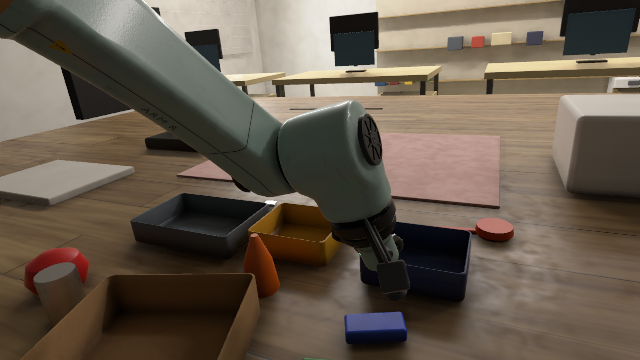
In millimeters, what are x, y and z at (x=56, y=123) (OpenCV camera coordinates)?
(-2844, -610, 4047)

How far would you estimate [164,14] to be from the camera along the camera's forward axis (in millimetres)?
5142

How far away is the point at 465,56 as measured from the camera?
18.062ft

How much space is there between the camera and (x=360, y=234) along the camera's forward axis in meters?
0.362

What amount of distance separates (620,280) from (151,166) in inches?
45.57

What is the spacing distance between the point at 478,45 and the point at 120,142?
5070 mm

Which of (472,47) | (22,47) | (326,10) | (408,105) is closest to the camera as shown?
(408,105)

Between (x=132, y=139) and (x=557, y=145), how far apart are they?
151.6 centimetres

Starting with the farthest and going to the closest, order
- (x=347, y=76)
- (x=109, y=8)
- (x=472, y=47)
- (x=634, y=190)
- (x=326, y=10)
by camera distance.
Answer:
(x=326, y=10)
(x=472, y=47)
(x=347, y=76)
(x=634, y=190)
(x=109, y=8)

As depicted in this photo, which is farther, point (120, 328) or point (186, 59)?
point (120, 328)

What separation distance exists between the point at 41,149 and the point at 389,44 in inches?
208.26

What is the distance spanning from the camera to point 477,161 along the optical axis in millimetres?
965

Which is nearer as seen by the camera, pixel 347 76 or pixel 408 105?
pixel 408 105

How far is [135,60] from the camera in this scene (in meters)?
0.234

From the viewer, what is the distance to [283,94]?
4.291 metres

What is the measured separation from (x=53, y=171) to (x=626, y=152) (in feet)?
4.682

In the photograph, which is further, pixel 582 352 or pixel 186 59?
pixel 582 352

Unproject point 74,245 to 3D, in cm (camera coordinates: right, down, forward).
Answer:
(-46.4, 12.4, 70.8)

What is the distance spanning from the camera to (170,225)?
752mm

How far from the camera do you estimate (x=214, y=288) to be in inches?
19.01

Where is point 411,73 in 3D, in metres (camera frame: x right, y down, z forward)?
(0.743, -0.865, 3.044)

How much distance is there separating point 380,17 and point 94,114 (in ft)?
15.060

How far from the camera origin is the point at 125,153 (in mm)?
1353
